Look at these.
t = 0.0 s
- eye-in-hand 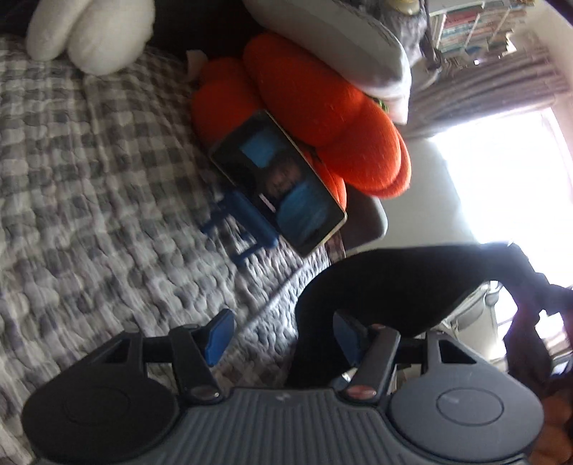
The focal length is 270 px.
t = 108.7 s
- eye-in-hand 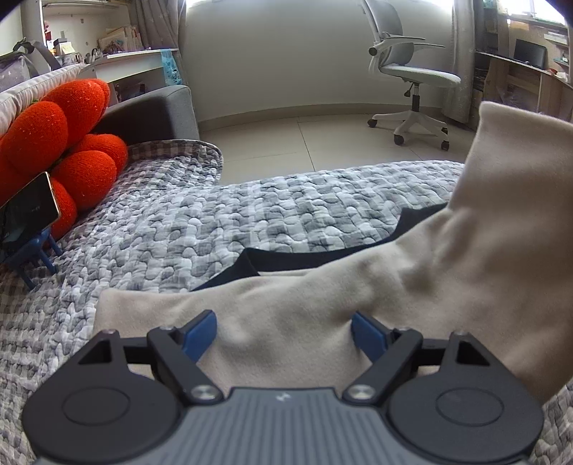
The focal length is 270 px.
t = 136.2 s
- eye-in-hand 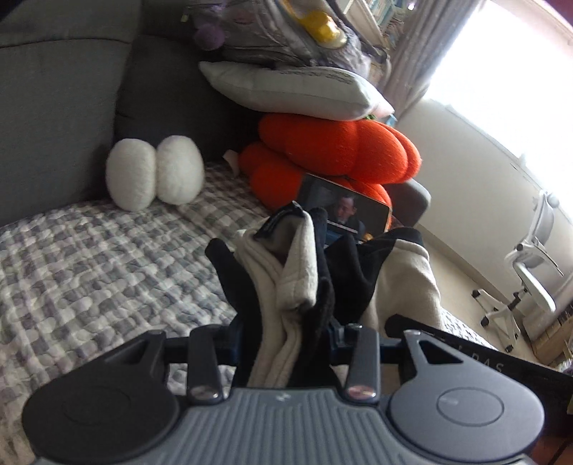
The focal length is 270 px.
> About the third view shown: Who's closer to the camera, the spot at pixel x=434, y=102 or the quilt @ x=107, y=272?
The quilt @ x=107, y=272
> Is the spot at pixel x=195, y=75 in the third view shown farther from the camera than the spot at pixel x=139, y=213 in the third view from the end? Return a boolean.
True
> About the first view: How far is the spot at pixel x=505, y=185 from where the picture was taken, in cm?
155.7cm
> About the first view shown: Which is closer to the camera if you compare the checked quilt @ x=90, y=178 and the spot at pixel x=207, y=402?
The spot at pixel x=207, y=402
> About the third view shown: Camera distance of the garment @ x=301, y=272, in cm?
11.4cm
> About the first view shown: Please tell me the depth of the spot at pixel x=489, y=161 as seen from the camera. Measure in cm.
157.1cm
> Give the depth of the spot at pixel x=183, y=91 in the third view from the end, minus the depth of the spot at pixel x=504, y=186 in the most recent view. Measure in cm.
-124.4cm
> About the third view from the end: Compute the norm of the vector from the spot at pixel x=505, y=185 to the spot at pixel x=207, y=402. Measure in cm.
243.7cm
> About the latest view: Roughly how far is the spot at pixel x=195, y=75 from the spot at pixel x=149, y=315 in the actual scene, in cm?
46.5cm
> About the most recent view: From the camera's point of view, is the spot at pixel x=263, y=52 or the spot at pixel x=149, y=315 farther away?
The spot at pixel x=263, y=52
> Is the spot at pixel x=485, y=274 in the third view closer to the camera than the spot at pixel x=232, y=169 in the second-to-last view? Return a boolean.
False
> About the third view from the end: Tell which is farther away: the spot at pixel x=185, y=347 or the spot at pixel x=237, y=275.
The spot at pixel x=237, y=275
